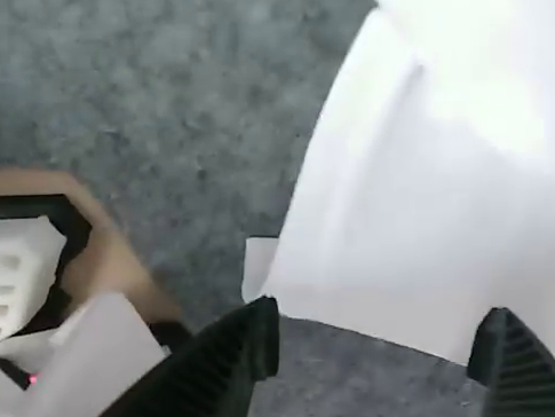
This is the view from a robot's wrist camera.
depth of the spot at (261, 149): 14.2 centimeters
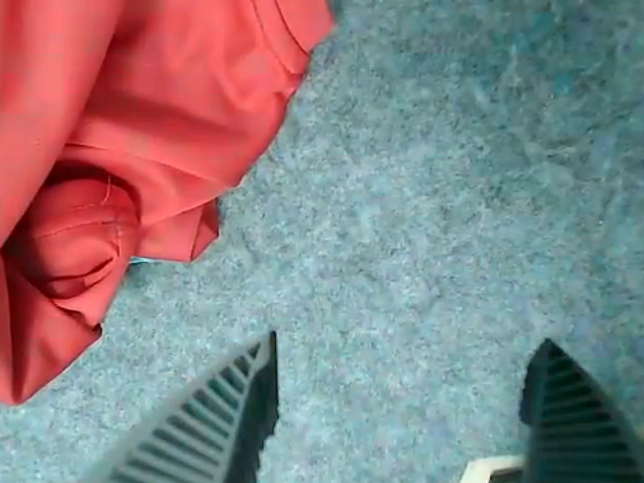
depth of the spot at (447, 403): 22.7 centimeters
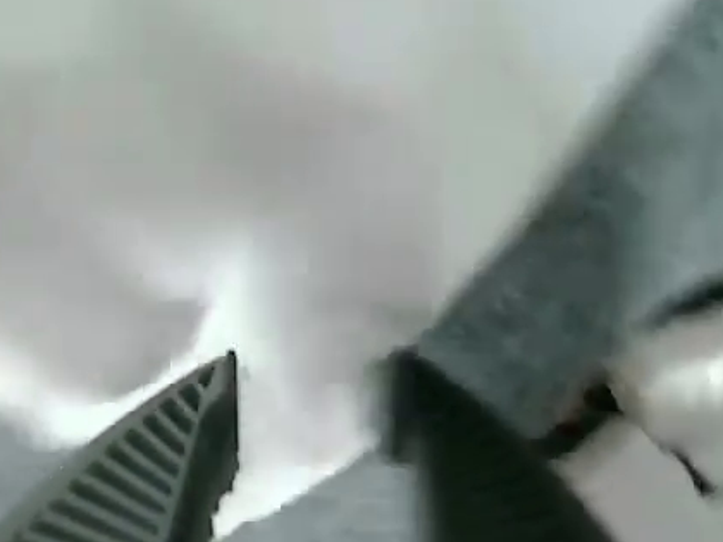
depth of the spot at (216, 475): 11.1 centimeters
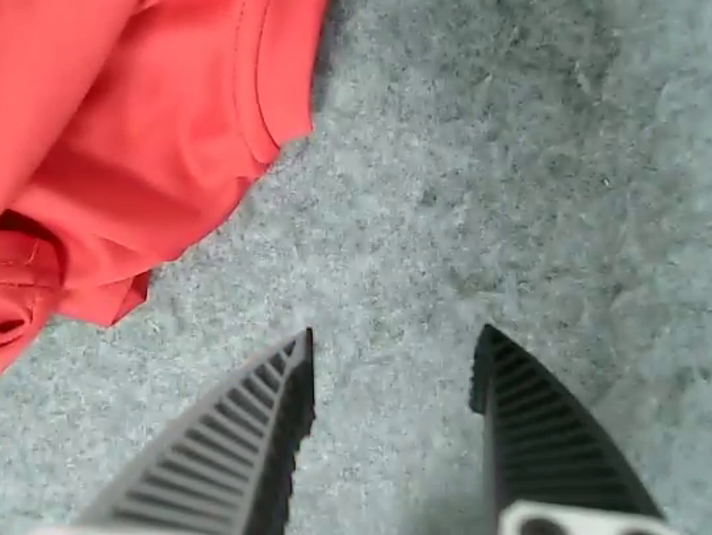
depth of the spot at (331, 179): 19.9 centimeters
